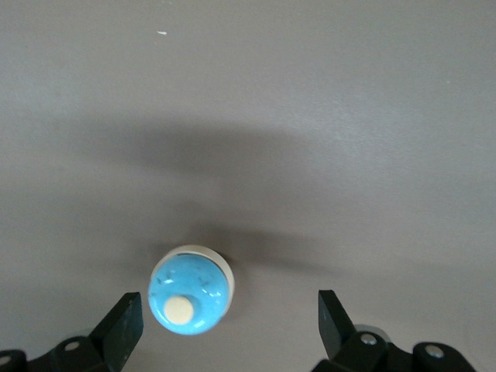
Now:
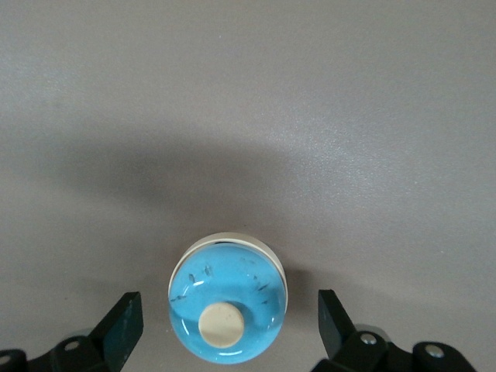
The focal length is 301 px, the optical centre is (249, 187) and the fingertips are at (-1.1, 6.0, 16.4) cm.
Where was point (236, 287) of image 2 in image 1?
[188, 285]
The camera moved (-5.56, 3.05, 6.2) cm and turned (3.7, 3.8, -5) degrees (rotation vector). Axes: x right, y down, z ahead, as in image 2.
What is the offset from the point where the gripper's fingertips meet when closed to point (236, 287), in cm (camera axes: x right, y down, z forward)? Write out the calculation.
Match in image 1: (188, 285)
Lens distortion: small
With the camera's turn undone = (188, 285) rotated by (-3.7, -3.8, 5) degrees = (156, 302)
Shift in x = 156 − 236 = -80 px
Pixels from centre = 156 − 249 = -93 px
Depth = (focal length × move right − pixels from centre × move ahead) / shift = (301 × (-5.56) − (-93) × 6.2) / (-80) = (-1673.56 − (-576.6)) / (-80) = -1096.96 / (-80) = 13.7 cm
Right of the camera = (x − centre x) × depth / focal length = (236 − 249) × 13.7 / 301 = -0.6 cm
Down from the camera = (y − centre y) × depth / focal length = (287 − 187) × 13.7 / 301 = 4.6 cm
From the fingertips = (right, down, depth) − fingertips = (-0.6, 4.6, 13.7) − (-1.1, 6.0, 16.4) = (0.5, -1.4, -2.7) cm
Between the fingers? maybe
